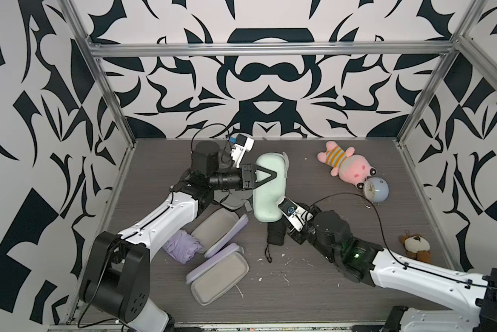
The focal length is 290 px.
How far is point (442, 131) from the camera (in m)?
1.012
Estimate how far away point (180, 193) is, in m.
0.624
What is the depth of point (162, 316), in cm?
64.5
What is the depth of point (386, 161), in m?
1.215
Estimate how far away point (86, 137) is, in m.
0.966
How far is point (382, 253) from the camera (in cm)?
57.7
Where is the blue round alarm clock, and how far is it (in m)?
(376, 190), 0.973 m
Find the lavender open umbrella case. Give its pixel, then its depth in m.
(214, 277), 0.853 m
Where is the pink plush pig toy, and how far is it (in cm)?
(343, 163), 107.0 cm
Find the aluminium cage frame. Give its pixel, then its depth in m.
(452, 50), 0.936 m
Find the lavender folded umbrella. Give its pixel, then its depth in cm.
(181, 244), 87.0 cm
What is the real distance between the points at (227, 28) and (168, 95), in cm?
35.3
